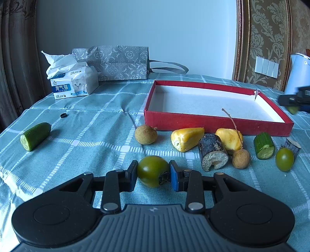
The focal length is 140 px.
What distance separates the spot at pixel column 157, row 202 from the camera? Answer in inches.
I'd say 5.2 inches.
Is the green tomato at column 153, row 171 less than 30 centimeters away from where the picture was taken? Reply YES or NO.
YES.
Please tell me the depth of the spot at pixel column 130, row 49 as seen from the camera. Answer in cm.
Somewhere near 42.7 centimeters.
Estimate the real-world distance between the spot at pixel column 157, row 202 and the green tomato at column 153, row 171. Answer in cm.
Roughly 3.6 centimeters.
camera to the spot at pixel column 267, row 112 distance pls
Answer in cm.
Estimated at 29.5 centimeters.
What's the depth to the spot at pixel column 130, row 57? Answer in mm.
The spot at pixel column 130, row 57 sits about 446 millimeters away.
